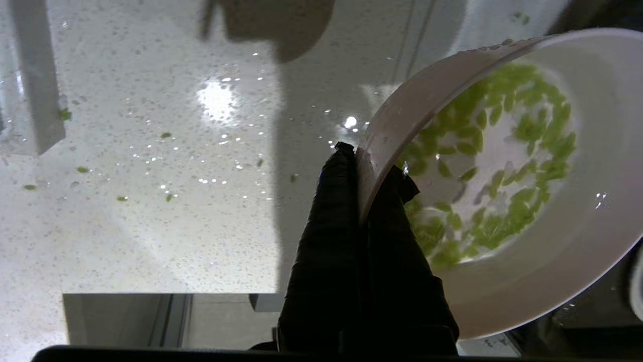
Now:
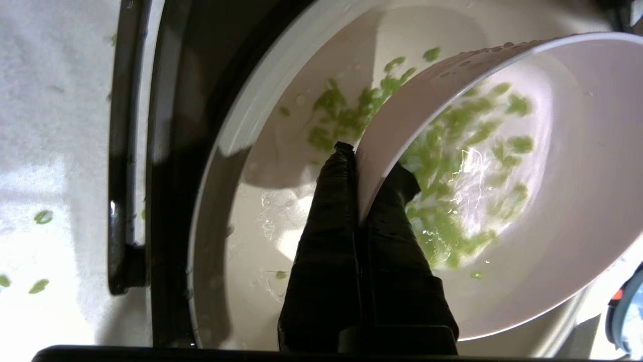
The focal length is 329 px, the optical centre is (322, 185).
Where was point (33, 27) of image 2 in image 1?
out of view
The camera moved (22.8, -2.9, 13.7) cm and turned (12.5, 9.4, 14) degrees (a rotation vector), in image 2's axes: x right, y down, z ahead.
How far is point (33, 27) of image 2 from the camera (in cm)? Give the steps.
Same point in image 1: out of view, so can't triangulate
Depth by eye ≈ 19.5 cm
